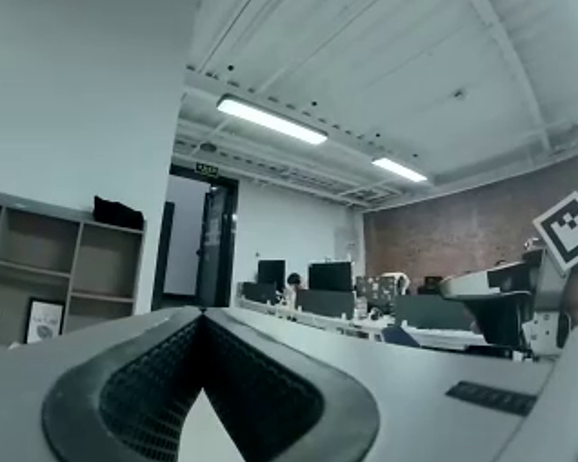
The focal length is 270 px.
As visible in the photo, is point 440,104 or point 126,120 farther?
point 440,104

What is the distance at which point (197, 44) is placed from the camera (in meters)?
1.745

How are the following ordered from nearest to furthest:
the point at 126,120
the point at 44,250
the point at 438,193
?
the point at 44,250, the point at 126,120, the point at 438,193

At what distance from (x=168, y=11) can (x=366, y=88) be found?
1957mm

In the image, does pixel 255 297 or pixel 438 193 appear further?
pixel 438 193

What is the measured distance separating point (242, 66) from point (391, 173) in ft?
11.219

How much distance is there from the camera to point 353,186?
16.263 ft

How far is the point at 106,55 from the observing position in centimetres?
97.0

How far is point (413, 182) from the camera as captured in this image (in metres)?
5.018

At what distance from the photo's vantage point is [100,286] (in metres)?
0.957

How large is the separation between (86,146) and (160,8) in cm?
108.0

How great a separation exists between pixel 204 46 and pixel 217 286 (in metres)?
3.343

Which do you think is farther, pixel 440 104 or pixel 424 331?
pixel 440 104

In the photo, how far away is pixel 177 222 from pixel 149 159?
4.749 m

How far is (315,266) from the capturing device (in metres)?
3.101

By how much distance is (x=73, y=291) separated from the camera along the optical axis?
819 millimetres

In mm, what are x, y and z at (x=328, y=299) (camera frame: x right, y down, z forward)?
(386, 658, 2783)

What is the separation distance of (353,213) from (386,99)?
3.504 meters

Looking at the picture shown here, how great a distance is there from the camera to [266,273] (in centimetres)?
379.6

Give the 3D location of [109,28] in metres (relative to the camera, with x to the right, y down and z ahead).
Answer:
(-0.909, -1.085, 0.977)

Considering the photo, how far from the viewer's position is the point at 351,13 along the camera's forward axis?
1.609 m

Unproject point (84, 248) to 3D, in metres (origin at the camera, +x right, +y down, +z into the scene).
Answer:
(-0.813, 0.110, 0.918)

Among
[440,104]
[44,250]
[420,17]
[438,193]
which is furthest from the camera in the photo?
[438,193]
